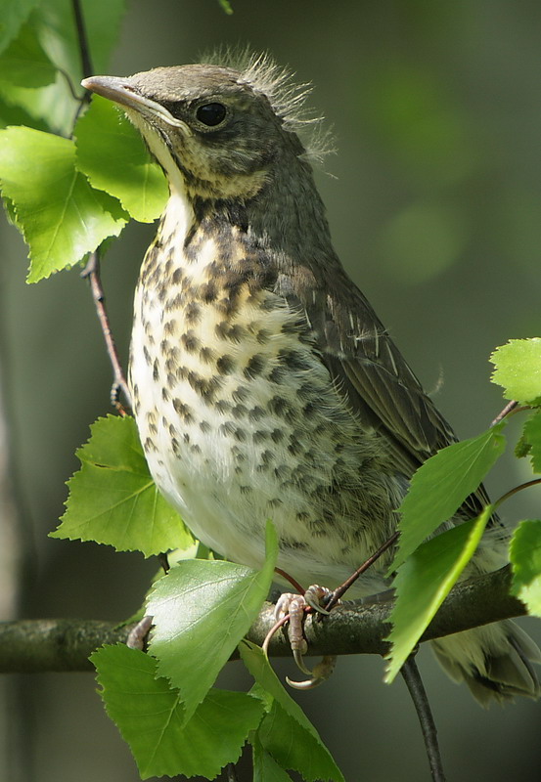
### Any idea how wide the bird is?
2.4 in

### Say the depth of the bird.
14.1 in

